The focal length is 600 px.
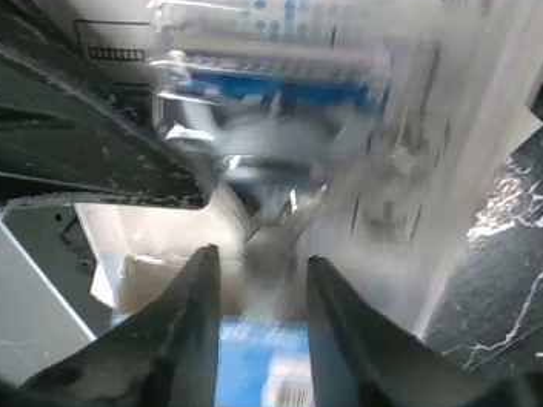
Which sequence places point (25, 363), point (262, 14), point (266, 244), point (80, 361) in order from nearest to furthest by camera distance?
point (80, 361) → point (262, 14) → point (266, 244) → point (25, 363)

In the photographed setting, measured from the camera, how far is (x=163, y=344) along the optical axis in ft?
0.283

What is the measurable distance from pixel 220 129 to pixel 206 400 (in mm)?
52

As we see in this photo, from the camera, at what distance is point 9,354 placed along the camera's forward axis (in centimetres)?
51.9

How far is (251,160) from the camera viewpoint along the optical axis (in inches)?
4.91

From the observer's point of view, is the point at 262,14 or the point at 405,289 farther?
the point at 405,289

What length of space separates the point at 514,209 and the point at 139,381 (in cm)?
28.7

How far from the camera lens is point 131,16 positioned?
0.106 m

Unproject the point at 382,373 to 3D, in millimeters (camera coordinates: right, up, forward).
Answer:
(13, -21, 74)

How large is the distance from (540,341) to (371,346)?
283 millimetres

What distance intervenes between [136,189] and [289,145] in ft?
0.114

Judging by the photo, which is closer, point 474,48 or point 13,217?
point 474,48

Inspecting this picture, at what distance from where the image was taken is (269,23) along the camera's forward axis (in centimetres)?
10.5

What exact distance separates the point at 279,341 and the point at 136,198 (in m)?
0.066

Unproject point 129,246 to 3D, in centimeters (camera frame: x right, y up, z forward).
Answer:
(-3.9, -1.2, 16.7)

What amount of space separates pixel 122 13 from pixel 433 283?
10.4cm

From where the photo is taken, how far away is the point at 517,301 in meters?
0.329

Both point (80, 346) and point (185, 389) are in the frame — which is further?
point (80, 346)

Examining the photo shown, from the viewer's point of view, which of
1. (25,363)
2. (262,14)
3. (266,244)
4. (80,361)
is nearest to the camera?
(80,361)

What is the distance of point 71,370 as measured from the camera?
0.076 metres

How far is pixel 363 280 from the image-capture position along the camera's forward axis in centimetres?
16.3

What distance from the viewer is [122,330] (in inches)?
3.67

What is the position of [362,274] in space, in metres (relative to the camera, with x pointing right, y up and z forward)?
(0.024, -0.019, 0.161)
